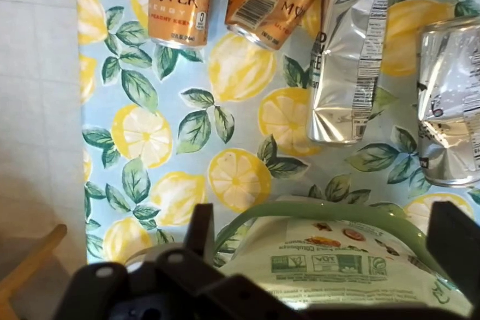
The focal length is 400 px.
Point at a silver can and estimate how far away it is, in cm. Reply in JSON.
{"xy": [453, 43], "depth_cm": 34.1}
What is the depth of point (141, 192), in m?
0.490
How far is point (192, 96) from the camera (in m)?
0.436
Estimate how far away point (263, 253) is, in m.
0.288
